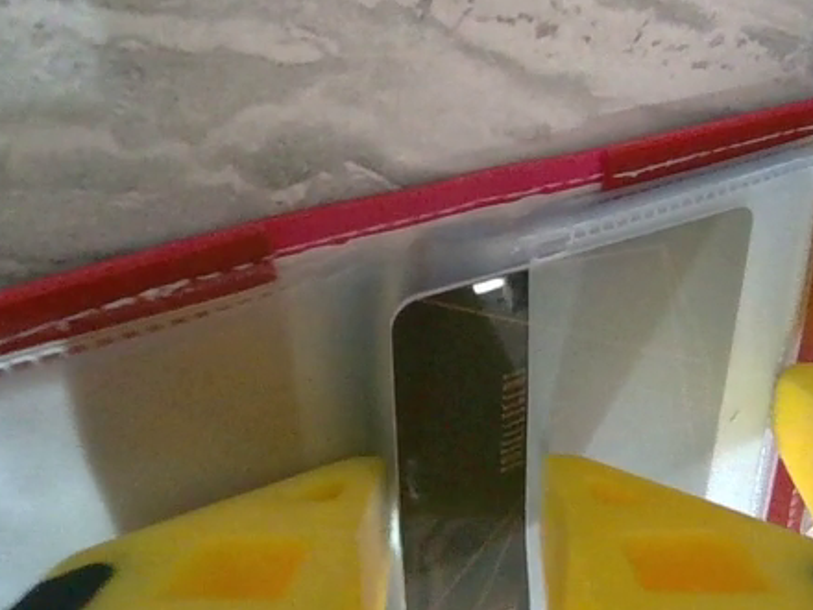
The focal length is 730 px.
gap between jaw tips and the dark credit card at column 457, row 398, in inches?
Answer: 0.7
